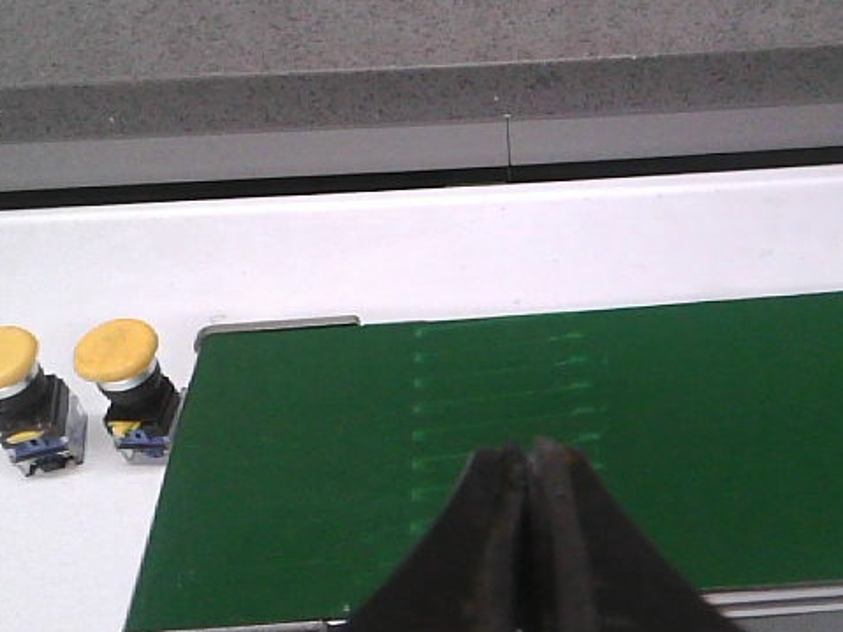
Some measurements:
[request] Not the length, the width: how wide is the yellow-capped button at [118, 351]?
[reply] around 3.6 cm
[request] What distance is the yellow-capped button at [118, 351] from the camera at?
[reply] around 40.8 cm
